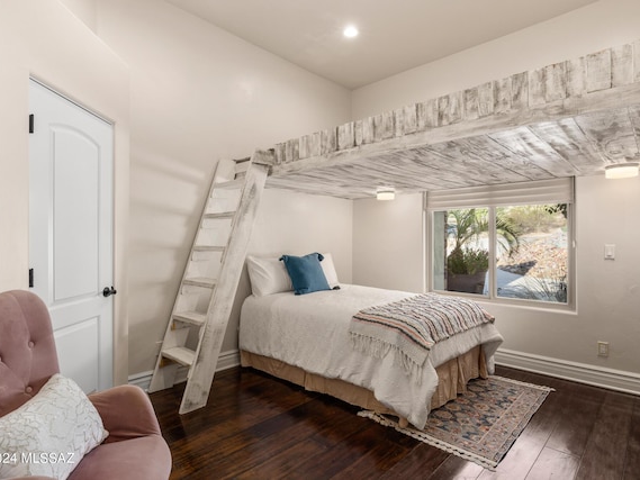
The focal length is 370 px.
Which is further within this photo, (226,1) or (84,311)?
(226,1)

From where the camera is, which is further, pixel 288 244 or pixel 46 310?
pixel 288 244

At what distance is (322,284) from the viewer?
3.73 meters

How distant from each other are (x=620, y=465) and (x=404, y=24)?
11.8ft

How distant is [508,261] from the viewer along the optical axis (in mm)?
3681

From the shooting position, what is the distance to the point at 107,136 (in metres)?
2.47

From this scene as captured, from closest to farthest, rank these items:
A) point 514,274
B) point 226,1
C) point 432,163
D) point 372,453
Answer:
point 372,453, point 432,163, point 226,1, point 514,274

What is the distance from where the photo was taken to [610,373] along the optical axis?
2.92 meters

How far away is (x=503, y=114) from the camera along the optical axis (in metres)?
1.80

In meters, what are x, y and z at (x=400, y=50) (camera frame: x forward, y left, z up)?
(3.80, -0.85, 1.98)

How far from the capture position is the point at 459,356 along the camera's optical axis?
280 centimetres

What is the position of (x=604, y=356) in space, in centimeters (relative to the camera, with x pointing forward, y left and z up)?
(297, -237, -97)

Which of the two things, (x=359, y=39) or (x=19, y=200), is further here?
(x=359, y=39)

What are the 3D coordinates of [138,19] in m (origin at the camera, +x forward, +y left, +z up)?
(2.93, 1.41, 1.72)

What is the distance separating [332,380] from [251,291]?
1350 mm

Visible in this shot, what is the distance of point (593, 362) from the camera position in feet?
9.91

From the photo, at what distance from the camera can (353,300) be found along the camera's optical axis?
10.3ft

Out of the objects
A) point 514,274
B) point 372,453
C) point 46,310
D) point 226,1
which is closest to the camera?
point 46,310

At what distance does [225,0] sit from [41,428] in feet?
10.5

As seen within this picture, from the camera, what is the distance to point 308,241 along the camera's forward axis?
432 centimetres

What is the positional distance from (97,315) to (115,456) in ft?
4.34

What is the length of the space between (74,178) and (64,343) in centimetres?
93

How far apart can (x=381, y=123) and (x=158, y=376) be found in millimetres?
2549
